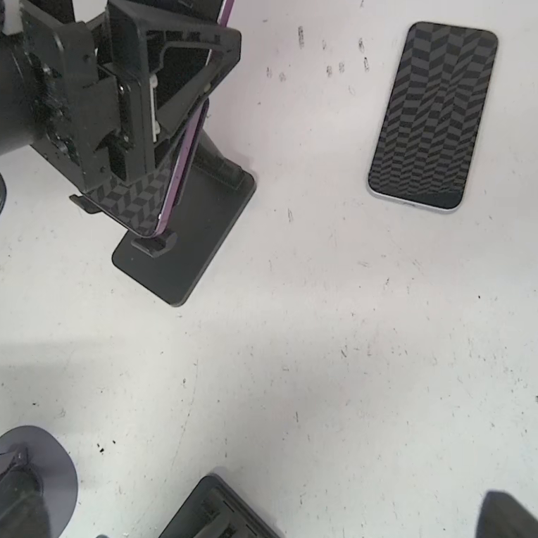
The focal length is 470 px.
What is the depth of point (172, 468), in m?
0.332
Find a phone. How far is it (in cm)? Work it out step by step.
Location: (426, 139)
Edges: (411, 204), (452, 25)
Size in the image = sqrt((452 - 411)^2 + (204 - 25)^2) = 184 px
Actual size ≈ 15.4 cm
Depth = focal length * actual size / size in the image = 470 * 15.4 / 184 = 39.3 cm
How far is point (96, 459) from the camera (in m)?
0.342
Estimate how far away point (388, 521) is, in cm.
30.3
